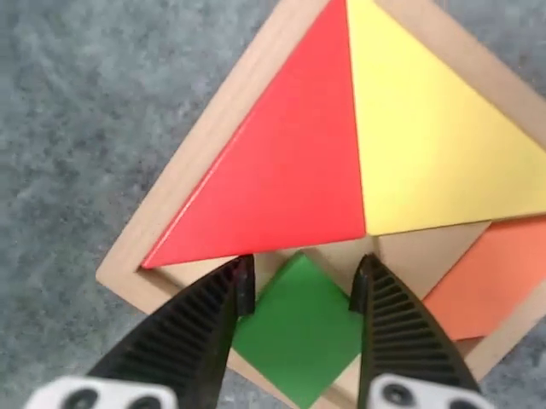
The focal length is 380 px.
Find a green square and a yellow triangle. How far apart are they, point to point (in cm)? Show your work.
Green square: at (299, 342), depth ≈ 11.9 cm
Yellow triangle: at (435, 137), depth ≈ 11.0 cm
Gap in the image plane ≈ 7.3 cm
Depth gap = 11.9 − 11.0 = 0.9 cm
Total distance = √(gap in the image plane² + depth gap²) = √(7.3² + 0.9²) = 7.4 cm
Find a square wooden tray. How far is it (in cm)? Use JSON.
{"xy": [232, 112], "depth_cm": 10.9}
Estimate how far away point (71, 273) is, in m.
0.129
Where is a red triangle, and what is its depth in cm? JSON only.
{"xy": [281, 163], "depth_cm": 11.1}
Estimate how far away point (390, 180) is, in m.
0.113
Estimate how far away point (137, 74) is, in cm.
11.4
